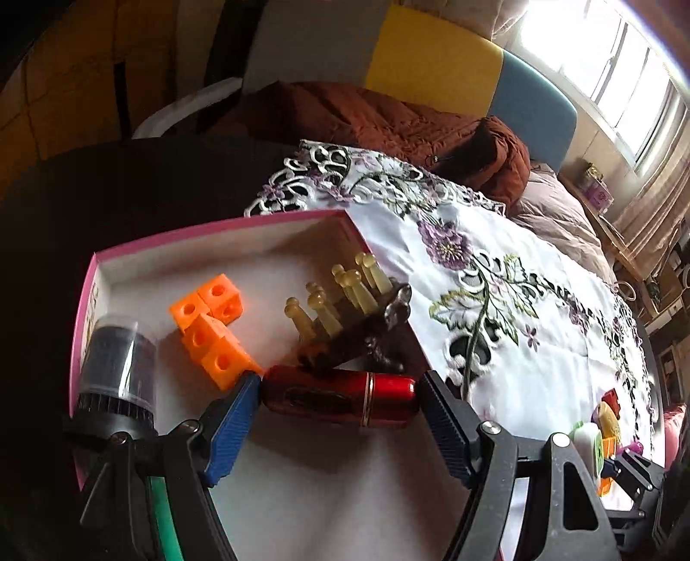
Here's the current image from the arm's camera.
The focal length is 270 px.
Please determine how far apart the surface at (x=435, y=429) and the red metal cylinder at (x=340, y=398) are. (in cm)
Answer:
approximately 4.1 cm
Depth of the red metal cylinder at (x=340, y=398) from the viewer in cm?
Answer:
approximately 10.5 cm
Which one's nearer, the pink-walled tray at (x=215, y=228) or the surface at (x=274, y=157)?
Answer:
the pink-walled tray at (x=215, y=228)
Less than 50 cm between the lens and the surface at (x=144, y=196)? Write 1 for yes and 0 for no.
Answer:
1
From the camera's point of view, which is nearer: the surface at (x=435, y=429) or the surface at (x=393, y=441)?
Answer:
the surface at (x=435, y=429)
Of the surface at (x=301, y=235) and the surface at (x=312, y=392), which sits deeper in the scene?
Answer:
the surface at (x=301, y=235)
